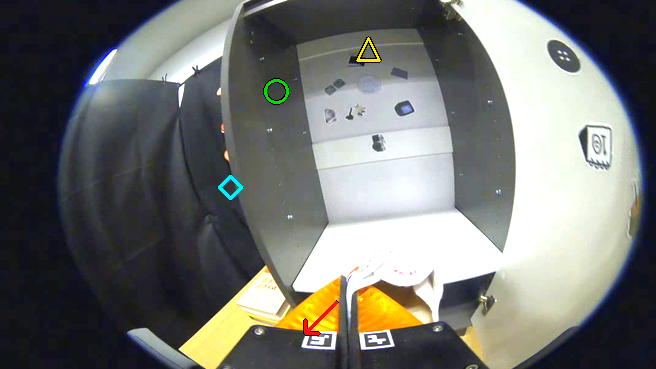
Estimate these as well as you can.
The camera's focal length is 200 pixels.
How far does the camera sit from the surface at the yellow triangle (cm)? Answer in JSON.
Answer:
{"value_cm": 41.0}
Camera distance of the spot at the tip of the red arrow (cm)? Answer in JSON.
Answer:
{"value_cm": 6.4}
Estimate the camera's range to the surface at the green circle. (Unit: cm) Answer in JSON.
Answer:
{"value_cm": 34.5}
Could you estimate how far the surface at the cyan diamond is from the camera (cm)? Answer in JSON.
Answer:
{"value_cm": 87.5}
